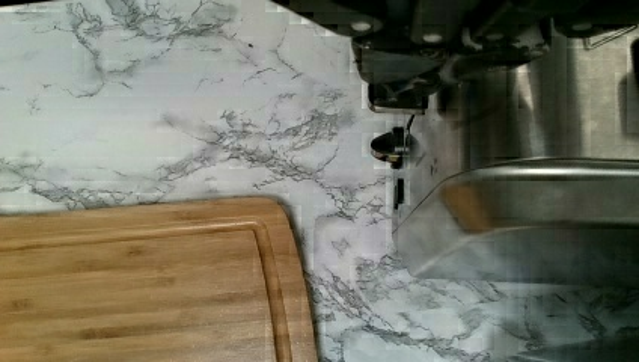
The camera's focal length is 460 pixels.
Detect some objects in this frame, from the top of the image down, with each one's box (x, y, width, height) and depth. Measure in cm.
- stainless steel sink: [393, 30, 246, 257], 16.5 cm
- small black metallic object: [371, 127, 34, 42], 29.1 cm
- small black metallic object: [393, 178, 12, 32], 28.2 cm
- wooden cutting board: [0, 198, 316, 164], 31.2 cm

